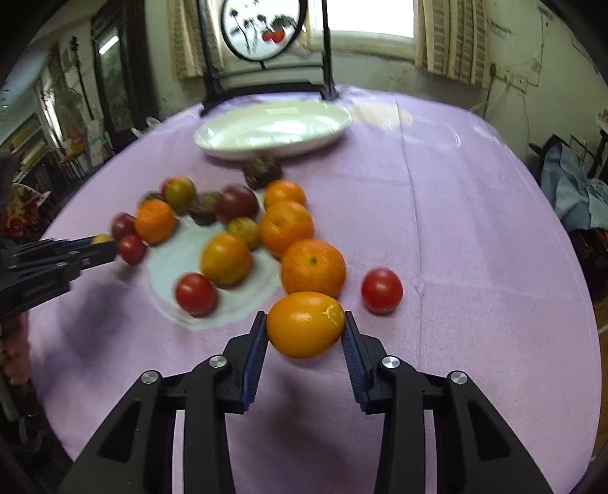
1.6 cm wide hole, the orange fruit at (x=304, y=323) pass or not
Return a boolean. False
